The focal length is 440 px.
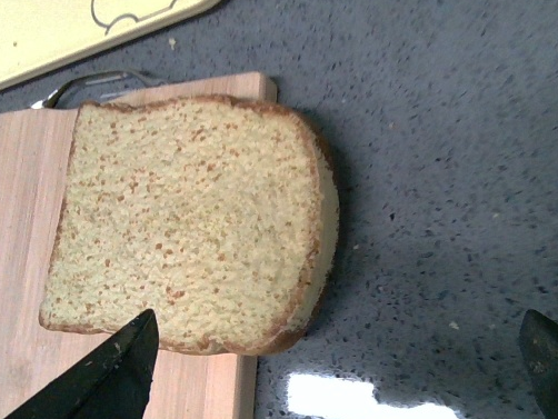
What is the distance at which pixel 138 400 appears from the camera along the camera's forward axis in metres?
0.09

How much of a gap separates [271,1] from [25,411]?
215 millimetres

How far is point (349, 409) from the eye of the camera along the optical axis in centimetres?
17.0

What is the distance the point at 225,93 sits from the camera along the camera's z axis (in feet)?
0.69

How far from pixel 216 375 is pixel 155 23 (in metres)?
0.19

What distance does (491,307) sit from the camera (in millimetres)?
155

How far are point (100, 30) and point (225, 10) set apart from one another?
0.09 meters

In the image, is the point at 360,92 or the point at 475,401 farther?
the point at 360,92

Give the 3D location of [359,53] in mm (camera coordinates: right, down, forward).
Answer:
(37, -70, 201)

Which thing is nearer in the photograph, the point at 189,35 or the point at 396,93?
the point at 396,93

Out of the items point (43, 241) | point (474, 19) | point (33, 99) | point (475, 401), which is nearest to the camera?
point (475, 401)

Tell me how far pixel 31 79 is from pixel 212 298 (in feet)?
0.78

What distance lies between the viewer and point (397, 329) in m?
0.17

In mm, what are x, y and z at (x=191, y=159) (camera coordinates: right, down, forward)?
(-37, -21, 192)

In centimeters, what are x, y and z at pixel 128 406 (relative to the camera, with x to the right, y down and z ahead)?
(-3.0, 3.9, 8.6)

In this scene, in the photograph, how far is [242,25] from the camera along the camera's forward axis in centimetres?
23.5

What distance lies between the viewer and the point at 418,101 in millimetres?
184

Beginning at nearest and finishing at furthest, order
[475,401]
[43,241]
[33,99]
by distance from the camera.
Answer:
[475,401] < [43,241] < [33,99]

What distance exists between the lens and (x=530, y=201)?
157 mm

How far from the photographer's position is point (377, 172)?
0.19 meters

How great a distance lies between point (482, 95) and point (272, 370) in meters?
0.14

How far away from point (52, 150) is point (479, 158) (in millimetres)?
230
